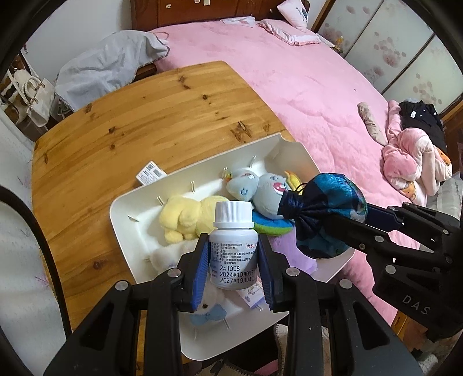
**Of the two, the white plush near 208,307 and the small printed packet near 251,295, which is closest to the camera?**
The white plush is closest.

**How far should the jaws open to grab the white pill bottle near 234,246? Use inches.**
Something like 1.2 in.

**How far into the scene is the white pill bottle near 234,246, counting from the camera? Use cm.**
Its depth is about 10.1 cm.

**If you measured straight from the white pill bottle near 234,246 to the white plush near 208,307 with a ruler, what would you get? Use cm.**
roughly 15.0 cm

